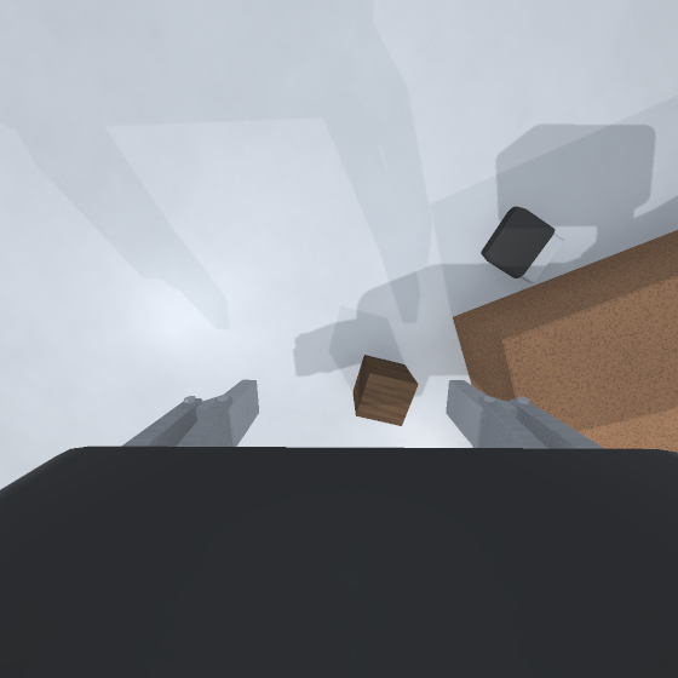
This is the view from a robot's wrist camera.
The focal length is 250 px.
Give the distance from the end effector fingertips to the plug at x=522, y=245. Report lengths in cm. around 13.6 cm
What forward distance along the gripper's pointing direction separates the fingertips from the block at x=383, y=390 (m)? around 0.008 m
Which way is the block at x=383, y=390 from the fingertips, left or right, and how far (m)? right by 0.019 m
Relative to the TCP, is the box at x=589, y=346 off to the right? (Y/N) Y
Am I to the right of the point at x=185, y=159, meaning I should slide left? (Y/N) Y
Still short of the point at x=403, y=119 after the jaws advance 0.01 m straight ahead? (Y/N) Y
